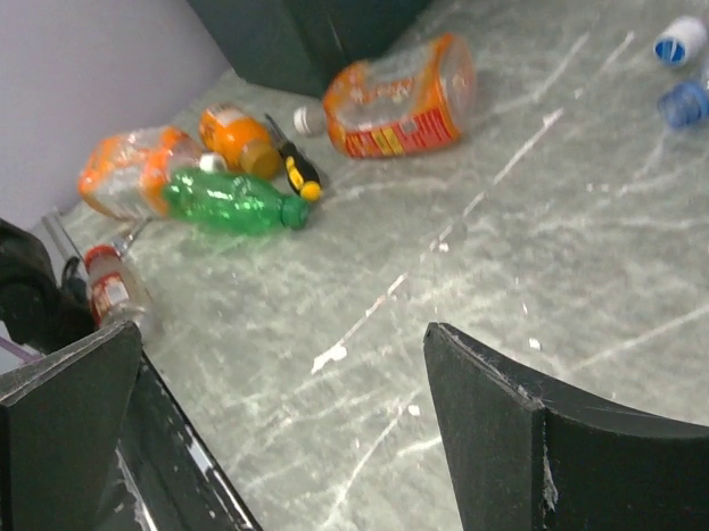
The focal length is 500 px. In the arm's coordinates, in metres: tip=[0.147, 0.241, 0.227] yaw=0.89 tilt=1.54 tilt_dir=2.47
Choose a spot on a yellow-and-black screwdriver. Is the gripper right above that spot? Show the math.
Yellow-and-black screwdriver: at (301, 169)
Spot straight below the gripper: (445, 500)
Offset right in the picture ≈ -0.084 m
Offset up in the picture ≈ 0.321 m
Picture right, in the arm's axes = (cos(yaw), sin(yaw)) = (cos(0.89), sin(0.89)) = (0.629, 0.777)
Picture up, in the arm's axes = (-sin(yaw), cos(yaw)) = (-0.777, 0.629)
Move = offset right × picture right + offset up × picture up = -0.084 × (0.629, 0.777) + 0.321 × (-0.777, 0.629) = (-0.302, 0.137) m
New position = tip + move = (0.147, 0.241) + (-0.302, 0.137) = (-0.155, 0.378) m
Distance to move = √((-0.302)² + 0.137²) = 0.332 m
Lined up (within 0.02 m)? 0.332 ≥ 0.02, so no
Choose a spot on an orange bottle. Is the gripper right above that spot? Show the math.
Orange bottle: at (233, 133)
Spot straight below the gripper: (445, 500)
Offset right in the picture ≈ -0.155 m
Offset up in the picture ≈ 0.390 m
Picture right, in the arm's axes = (cos(yaw), sin(yaw)) = (cos(0.89), sin(0.89)) = (0.629, 0.777)
Picture up, in the arm's axes = (-sin(yaw), cos(yaw)) = (-0.777, 0.629)
Move = offset right × picture right + offset up × picture up = -0.155 × (0.629, 0.777) + 0.390 × (-0.777, 0.629) = (-0.401, 0.125) m
New position = tip + move = (0.147, 0.241) + (-0.401, 0.125) = (-0.254, 0.366) m
Distance to move = √((-0.401)² + 0.125²) = 0.420 m
Lined up (within 0.02 m)? 0.420 ≥ 0.02, so no
